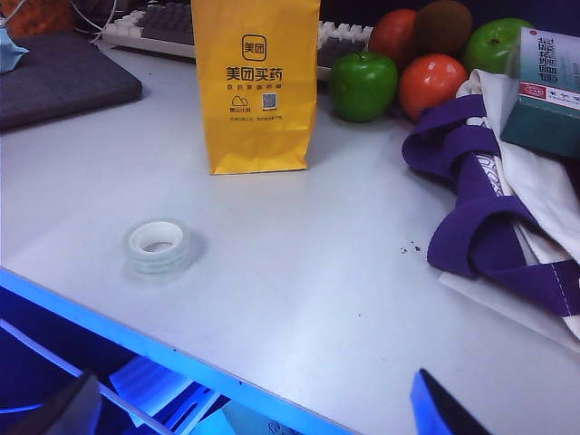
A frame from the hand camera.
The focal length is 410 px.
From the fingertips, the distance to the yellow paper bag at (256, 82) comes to 11 inches.
